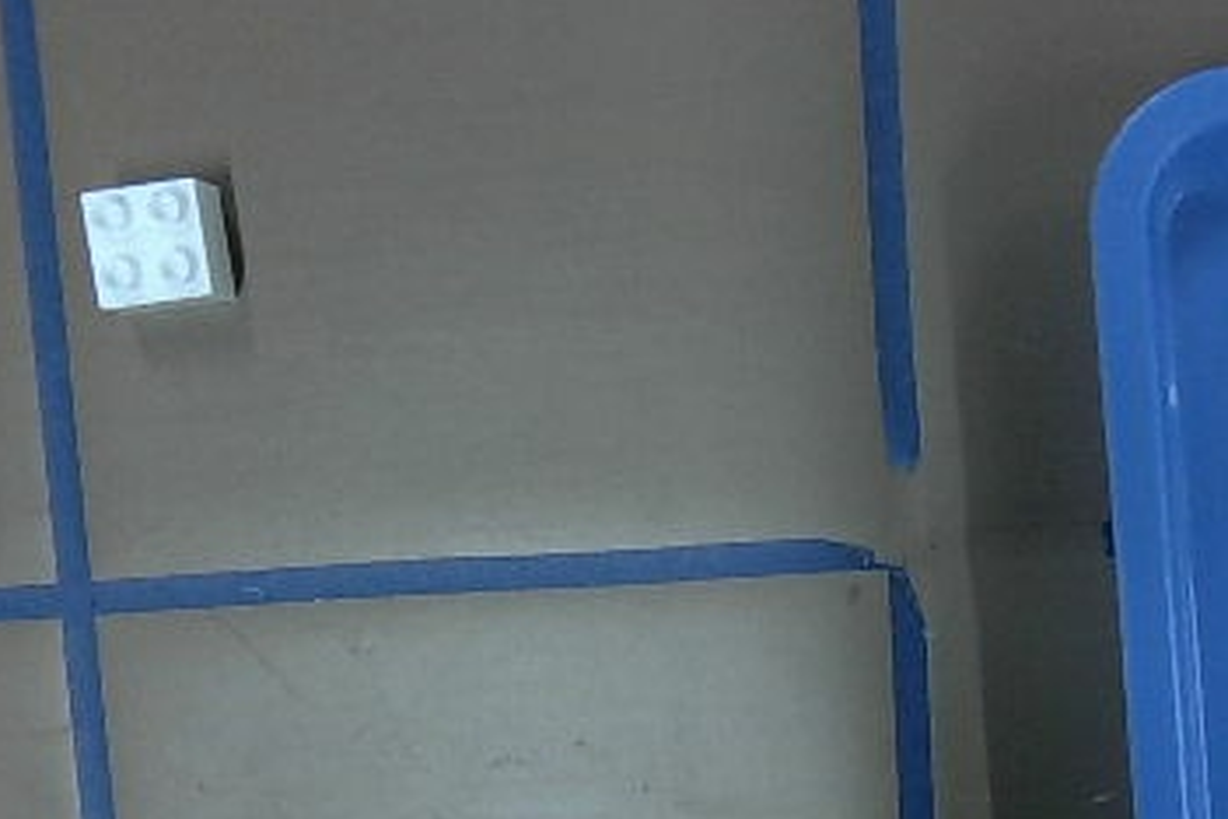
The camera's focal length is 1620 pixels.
| the block measured width | 3.7 centimetres |
| the block z-depth | 44.3 centimetres |
